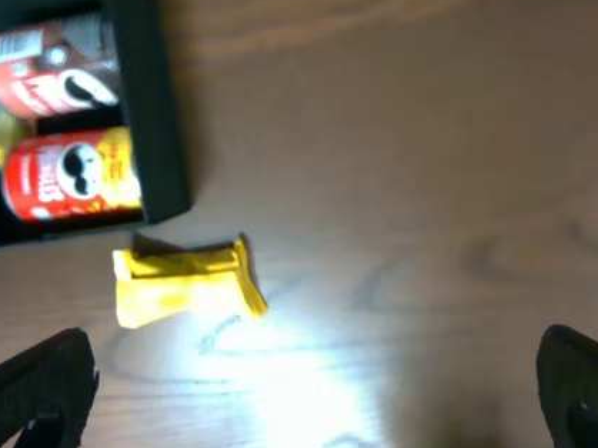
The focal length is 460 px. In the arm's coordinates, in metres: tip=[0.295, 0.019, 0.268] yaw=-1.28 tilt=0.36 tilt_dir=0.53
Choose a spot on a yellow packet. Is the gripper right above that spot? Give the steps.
Yellow packet: at (171, 283)
Going straight down, the gripper lands at: (340, 210)
Gap right in the image ~ -0.129 m
Gap up in the image ~ -0.055 m
Image right, in the arm's axes = (cos(yaw), sin(yaw)) = (cos(-1.28), sin(-1.28)) = (0.287, -0.958)
Image up, in the arm's axes = (-sin(yaw), cos(yaw)) = (0.958, 0.287)
Move = gap right * image right + gap up * image up = -0.129 * (0.287, -0.958) + (-0.055) * (0.958, 0.287) = (-0.090, 0.108) m
New position = tip + move = (0.295, 0.019) + (-0.090, 0.108) = (0.205, 0.127) m
Length of the move = sqrt((-0.090)**2 + 0.108**2) = 0.141 m
Lined up (within 0.02 m)? 0.141 >= 0.02, so no
